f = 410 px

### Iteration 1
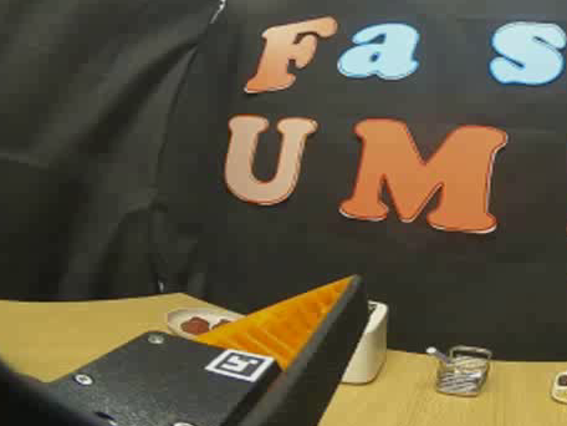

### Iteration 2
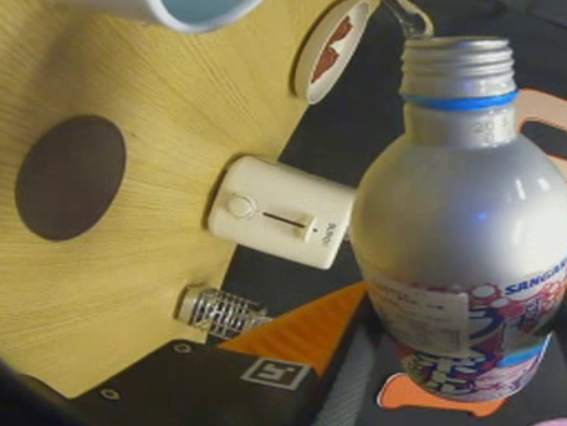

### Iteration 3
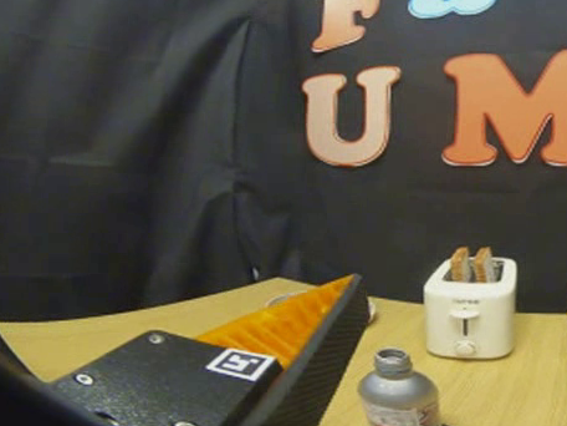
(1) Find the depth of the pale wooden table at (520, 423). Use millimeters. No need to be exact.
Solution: 370mm
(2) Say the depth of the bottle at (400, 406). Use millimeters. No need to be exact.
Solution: 279mm
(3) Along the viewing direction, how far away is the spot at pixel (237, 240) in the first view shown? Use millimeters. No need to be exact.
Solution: 1161mm
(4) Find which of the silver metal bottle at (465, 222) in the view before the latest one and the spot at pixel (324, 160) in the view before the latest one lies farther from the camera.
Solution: the spot at pixel (324, 160) in the view before the latest one
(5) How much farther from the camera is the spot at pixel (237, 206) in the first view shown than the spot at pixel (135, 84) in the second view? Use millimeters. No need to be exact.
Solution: 917mm
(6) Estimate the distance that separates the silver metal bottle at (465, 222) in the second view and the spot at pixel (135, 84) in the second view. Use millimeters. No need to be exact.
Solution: 232mm
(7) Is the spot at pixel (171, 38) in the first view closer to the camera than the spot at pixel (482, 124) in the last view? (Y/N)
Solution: N
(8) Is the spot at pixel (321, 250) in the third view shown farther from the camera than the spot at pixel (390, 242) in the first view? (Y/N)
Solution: Y
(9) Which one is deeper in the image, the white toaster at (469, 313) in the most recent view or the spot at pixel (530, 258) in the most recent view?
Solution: the spot at pixel (530, 258) in the most recent view
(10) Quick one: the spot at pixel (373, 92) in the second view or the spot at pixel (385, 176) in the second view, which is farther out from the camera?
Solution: the spot at pixel (373, 92) in the second view
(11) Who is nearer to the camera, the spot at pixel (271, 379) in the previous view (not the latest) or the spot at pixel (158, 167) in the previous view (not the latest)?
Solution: the spot at pixel (271, 379) in the previous view (not the latest)
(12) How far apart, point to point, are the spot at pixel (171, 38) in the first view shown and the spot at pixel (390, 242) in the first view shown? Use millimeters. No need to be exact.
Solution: 977mm
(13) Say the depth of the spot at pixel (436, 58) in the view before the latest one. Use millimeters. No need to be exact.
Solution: 78mm
